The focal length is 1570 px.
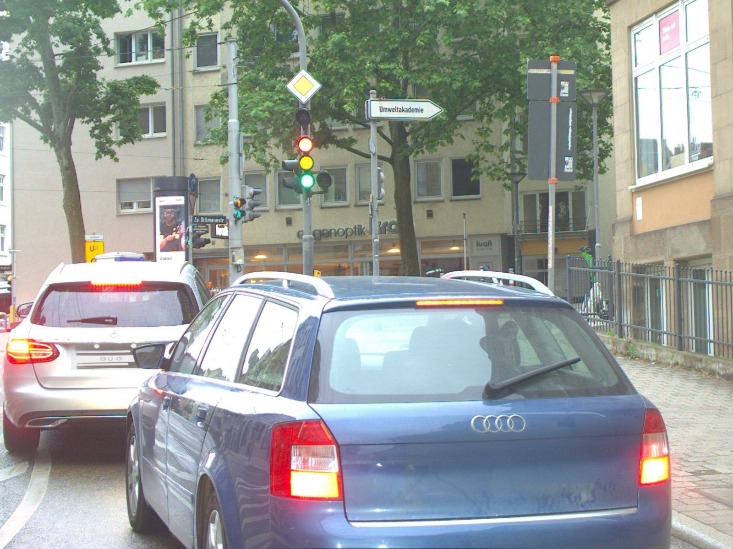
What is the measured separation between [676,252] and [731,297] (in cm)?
175

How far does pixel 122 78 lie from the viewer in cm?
6456

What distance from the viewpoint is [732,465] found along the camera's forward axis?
10798mm

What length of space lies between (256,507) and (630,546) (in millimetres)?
1316

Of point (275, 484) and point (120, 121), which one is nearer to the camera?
point (275, 484)

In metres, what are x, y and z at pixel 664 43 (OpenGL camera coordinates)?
(4.04, 3.12, -21.22)

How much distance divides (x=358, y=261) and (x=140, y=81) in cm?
1108

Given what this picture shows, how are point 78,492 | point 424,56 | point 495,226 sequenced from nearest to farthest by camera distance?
point 78,492 < point 424,56 < point 495,226

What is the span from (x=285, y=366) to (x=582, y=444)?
1.27 meters

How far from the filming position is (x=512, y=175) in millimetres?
51694

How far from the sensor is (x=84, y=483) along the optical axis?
417 inches

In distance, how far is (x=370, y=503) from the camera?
5378mm

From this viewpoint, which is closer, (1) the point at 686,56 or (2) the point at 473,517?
(2) the point at 473,517

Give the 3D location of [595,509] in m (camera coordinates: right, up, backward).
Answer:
(0.80, -0.82, -5.47)

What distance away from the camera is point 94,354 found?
11.4m

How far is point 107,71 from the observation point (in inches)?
2044

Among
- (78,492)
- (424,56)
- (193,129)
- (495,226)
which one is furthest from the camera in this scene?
(193,129)

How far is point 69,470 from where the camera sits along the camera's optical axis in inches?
445

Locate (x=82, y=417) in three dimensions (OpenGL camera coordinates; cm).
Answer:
(-204, -102, -1128)

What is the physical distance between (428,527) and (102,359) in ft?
20.9

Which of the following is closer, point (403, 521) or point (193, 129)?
point (403, 521)

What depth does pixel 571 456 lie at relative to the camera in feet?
17.9

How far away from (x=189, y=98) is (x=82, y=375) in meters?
52.8
